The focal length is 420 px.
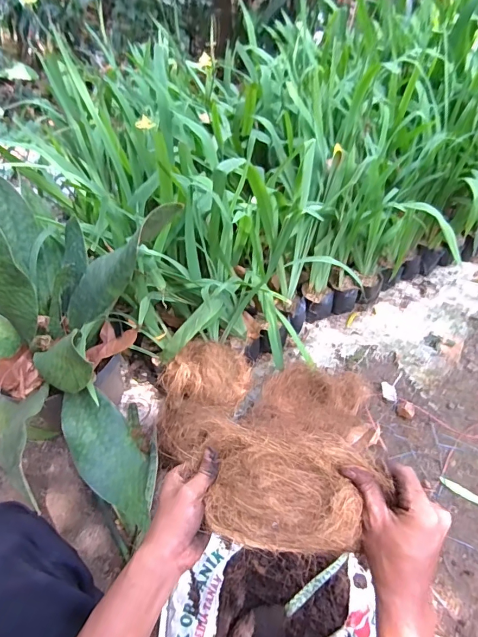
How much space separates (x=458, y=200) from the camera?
1285 millimetres

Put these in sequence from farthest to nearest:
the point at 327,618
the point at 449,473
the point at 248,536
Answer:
1. the point at 449,473
2. the point at 327,618
3. the point at 248,536

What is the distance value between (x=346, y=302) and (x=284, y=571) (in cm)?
68.8

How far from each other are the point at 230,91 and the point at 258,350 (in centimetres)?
89.0

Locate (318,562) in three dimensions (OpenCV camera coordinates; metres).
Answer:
(0.132, 0.408, 0.653)

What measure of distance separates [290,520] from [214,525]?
0.07m

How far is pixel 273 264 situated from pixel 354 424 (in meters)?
0.40

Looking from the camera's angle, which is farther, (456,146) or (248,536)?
(456,146)

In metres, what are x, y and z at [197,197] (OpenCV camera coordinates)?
(-0.080, -0.219, 0.814)

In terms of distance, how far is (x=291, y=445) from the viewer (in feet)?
1.40

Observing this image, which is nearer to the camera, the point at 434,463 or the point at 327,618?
the point at 327,618

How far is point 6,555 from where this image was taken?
363 millimetres

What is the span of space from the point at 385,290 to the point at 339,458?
2.863 feet

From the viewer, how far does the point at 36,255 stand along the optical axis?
729 millimetres

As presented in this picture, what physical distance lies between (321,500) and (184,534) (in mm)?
138

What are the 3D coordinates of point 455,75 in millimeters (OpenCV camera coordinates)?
(538, -599, 1190)

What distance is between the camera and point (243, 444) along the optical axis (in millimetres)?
420

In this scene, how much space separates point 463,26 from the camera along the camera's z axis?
119.4 cm

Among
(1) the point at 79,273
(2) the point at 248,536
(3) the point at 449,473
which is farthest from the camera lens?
(3) the point at 449,473

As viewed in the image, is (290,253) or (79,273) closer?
(79,273)

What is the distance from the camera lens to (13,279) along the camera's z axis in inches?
22.66

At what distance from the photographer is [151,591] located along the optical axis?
0.36 metres

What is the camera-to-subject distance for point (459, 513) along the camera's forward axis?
0.78 metres
